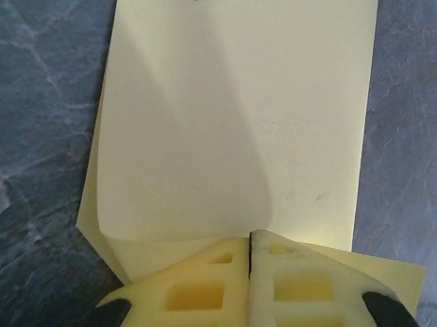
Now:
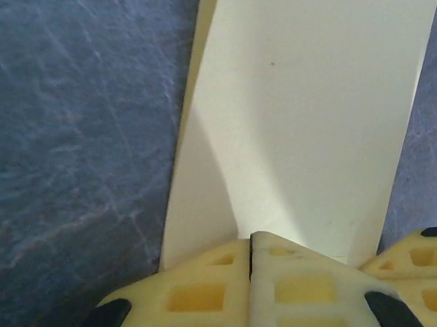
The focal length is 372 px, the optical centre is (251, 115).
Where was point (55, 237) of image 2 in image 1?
out of view
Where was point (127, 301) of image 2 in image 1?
on the gripper
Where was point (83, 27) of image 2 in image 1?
out of view
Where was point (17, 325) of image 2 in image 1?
on the gripper
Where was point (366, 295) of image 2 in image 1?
on the gripper
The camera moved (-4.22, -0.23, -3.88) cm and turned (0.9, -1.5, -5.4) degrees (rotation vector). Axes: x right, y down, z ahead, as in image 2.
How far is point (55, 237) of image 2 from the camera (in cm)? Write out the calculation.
Match in image 1: out of view, so can't triangulate
Depth by eye ≈ 6.4 cm
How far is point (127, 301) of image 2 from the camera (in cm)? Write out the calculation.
Match in image 1: it moves with the camera, so can't triangulate
Depth by eye ≈ 6.2 cm
